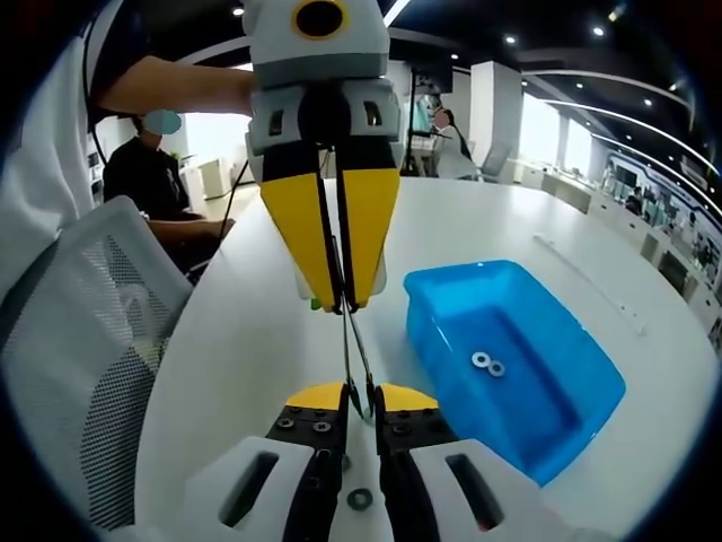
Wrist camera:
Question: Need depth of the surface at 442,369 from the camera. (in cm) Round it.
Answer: 14 centimetres

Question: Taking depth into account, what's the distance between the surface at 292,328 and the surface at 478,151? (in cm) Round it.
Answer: 427 centimetres

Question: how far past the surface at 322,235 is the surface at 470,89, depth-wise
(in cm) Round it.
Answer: 287 centimetres

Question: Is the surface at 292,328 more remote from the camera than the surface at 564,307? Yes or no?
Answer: yes

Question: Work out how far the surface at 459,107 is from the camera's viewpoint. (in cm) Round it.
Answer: 316 centimetres

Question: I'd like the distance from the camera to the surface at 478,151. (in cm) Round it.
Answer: 330 centimetres

